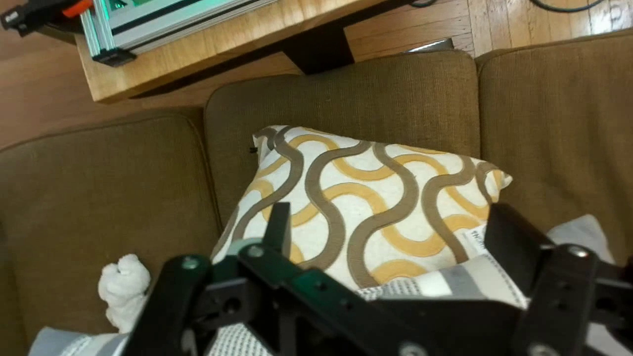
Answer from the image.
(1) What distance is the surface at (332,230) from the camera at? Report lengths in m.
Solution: approx. 0.471 meters
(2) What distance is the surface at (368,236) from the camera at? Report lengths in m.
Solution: approx. 0.462 meters
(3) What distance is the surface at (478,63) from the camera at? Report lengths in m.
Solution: approx. 0.688 meters
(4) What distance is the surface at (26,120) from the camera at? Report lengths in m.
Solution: approx. 1.466 meters
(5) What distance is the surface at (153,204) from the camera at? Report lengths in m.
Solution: approx. 0.787 meters
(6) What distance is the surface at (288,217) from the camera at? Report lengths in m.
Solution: approx. 0.144 meters
